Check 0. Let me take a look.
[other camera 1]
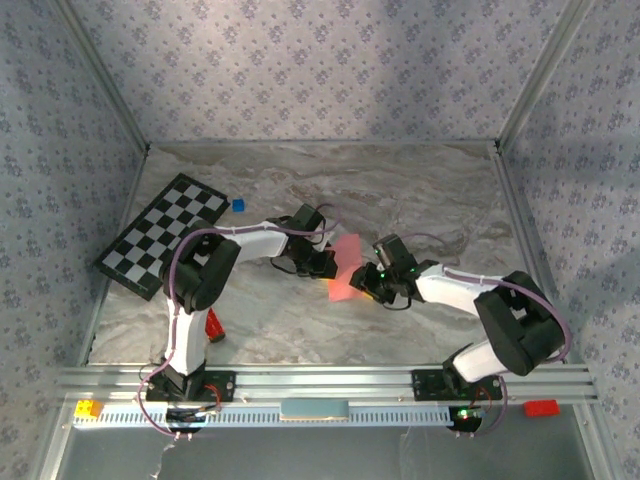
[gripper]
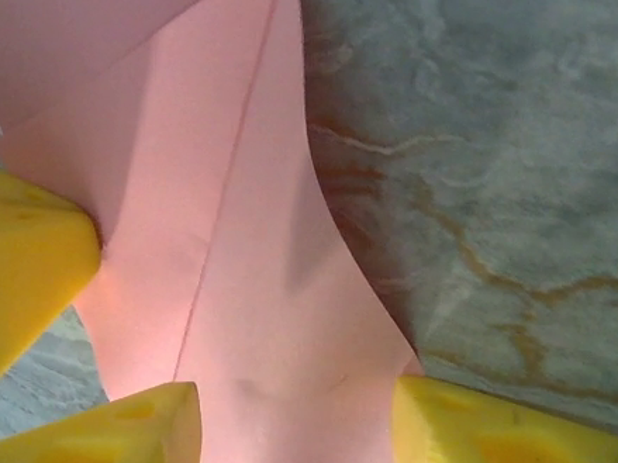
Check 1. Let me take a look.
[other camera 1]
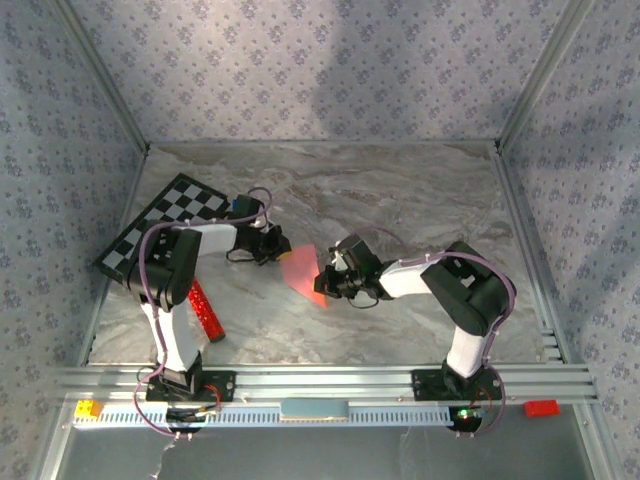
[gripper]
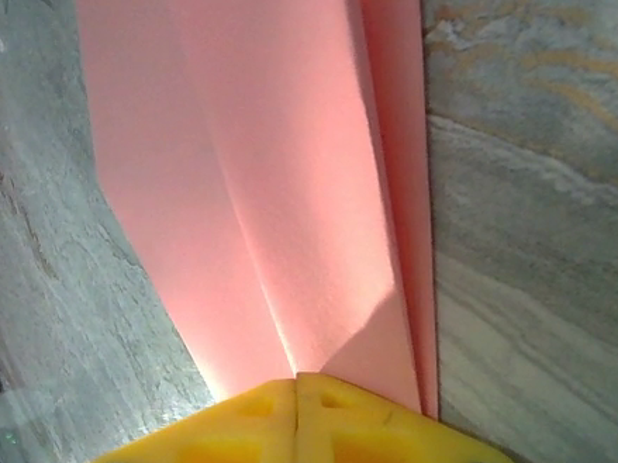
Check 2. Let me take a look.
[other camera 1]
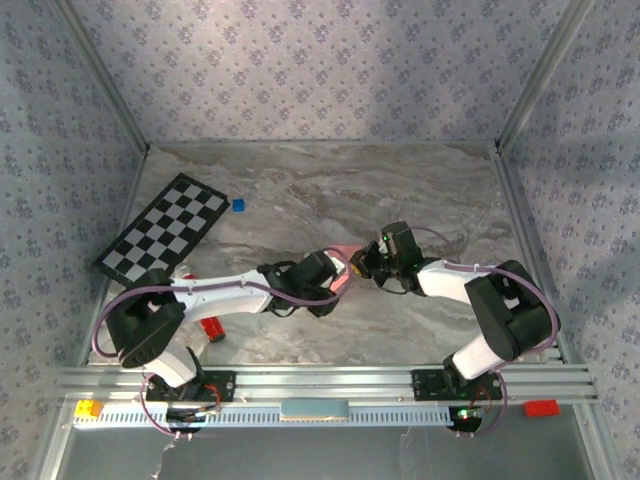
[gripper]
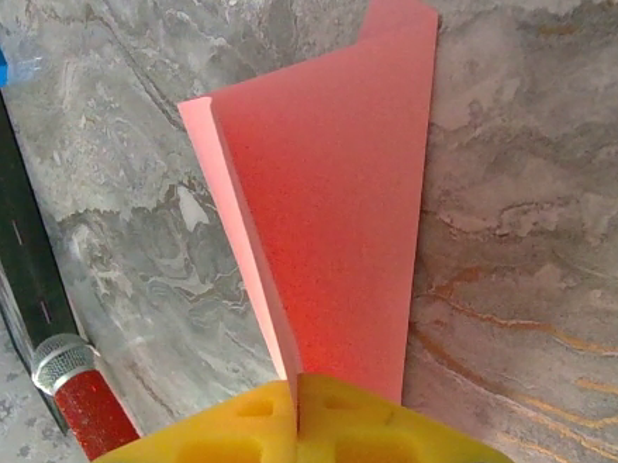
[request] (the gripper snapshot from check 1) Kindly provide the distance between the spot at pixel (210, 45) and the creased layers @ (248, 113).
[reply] 1.5 cm
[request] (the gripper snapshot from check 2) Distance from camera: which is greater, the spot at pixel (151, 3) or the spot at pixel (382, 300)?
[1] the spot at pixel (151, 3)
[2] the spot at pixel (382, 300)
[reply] [1]
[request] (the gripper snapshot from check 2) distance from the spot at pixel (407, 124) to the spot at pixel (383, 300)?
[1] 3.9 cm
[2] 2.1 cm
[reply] [1]
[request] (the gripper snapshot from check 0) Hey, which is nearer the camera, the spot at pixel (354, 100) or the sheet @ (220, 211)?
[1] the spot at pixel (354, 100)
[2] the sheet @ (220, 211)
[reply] [1]
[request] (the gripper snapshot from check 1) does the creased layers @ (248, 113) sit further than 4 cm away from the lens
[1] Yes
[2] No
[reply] [1]
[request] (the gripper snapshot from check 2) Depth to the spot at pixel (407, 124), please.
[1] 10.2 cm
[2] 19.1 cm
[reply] [1]
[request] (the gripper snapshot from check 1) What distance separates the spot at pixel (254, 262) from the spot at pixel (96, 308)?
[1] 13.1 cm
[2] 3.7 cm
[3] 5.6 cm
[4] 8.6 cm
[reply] [4]
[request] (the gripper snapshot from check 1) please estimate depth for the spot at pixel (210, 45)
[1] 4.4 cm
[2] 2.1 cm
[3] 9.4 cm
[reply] [3]
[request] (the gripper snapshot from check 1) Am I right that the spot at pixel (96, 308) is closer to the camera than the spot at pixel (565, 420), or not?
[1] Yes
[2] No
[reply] [2]
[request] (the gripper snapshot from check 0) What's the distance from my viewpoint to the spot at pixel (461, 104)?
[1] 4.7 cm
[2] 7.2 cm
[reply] [2]
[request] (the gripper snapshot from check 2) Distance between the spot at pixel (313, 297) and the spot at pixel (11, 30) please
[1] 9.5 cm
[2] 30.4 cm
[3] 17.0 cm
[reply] [2]
